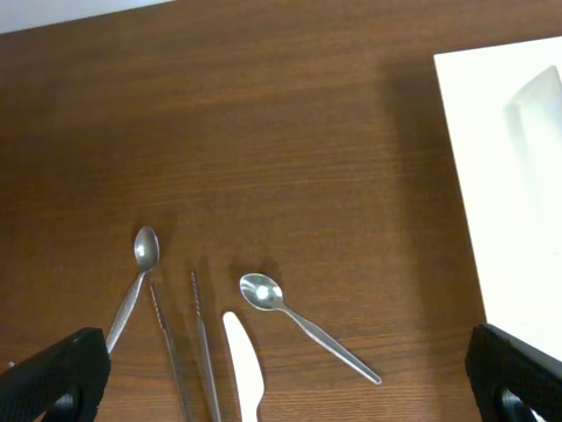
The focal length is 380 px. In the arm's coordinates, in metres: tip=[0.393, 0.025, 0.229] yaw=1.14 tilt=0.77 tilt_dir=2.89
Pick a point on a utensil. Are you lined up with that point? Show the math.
Utensil: at (259, 287)
Going straight down, the gripper lands at: (337, 334)
Gap right in the image: about -0.066 m
Gap up in the image: about 0.039 m
Image right, in the arm's axes = (cos(yaw), sin(yaw)) = (cos(1.14), sin(1.14)) = (0.418, 0.909)
Image up, in the arm's axes = (-sin(yaw), cos(yaw)) = (-0.909, 0.418)
Move = gap right * image right + gap up * image up = -0.066 * (0.418, 0.909) + 0.039 * (-0.909, 0.418) = (-0.063, -0.044) m
Target = tip + move = (0.393, 0.025) + (-0.063, -0.044) = (0.330, -0.019) m
Distance to move = sqrt((-0.063)^2 + (-0.044)^2) = 0.077 m
Lined up (within 0.02 m)? 0.077 >= 0.02, so no
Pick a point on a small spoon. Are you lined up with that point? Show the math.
Small spoon: at (146, 244)
Going straight down, the gripper lands at: (337, 334)
Gap right in the image: about -0.174 m
Gap up in the image: about 0.079 m
Image right, in the arm's axes = (cos(yaw), sin(yaw)) = (cos(1.14), sin(1.14)) = (0.418, 0.909)
Image up, in the arm's axes = (-sin(yaw), cos(yaw)) = (-0.909, 0.418)
Move = gap right * image right + gap up * image up = -0.174 * (0.418, 0.909) + 0.079 * (-0.909, 0.418) = (-0.145, -0.125) m
Target = tip + move = (0.393, 0.025) + (-0.145, -0.125) = (0.248, -0.100) m
Distance to move = sqrt((-0.145)^2 + (-0.125)^2) = 0.191 m
Lined up (within 0.02 m)? 0.191 >= 0.02, so no
